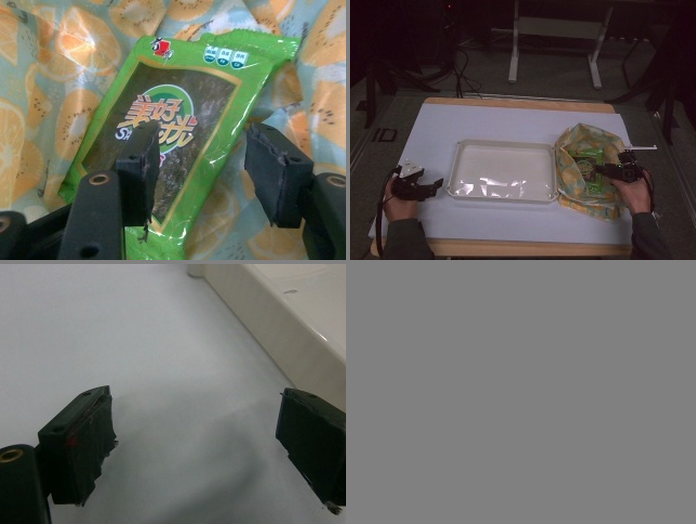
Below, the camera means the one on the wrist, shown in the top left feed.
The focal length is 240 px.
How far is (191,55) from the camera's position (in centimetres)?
15.6

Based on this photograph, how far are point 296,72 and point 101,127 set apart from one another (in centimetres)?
12.9

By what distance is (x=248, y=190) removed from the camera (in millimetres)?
118

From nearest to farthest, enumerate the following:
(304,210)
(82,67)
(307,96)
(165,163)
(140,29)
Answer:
(304,210)
(307,96)
(165,163)
(82,67)
(140,29)

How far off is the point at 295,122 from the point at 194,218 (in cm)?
7.1

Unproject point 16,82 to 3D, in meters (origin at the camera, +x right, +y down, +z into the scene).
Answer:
(-0.081, -0.024, 0.123)

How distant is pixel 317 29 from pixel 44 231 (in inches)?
5.69

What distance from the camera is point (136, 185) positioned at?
7.5cm

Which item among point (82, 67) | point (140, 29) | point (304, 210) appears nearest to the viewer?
point (304, 210)

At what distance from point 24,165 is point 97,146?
53 millimetres

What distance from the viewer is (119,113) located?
16.9 centimetres

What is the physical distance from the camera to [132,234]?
12.9 cm

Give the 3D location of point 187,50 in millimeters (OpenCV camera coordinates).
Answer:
(10, -54, 158)

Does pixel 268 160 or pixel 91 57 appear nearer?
pixel 268 160

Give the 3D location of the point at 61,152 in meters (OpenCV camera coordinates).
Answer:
(-0.075, 0.015, 0.161)

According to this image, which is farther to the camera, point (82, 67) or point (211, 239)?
point (82, 67)

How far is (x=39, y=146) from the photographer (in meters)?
0.172

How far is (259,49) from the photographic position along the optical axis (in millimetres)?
144

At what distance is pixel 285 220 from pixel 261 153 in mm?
24

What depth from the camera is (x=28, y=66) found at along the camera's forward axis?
13.4 centimetres

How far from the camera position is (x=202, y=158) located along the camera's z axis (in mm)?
126

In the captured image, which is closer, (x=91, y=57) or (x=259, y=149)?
(x=259, y=149)

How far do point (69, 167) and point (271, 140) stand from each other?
13.8 centimetres
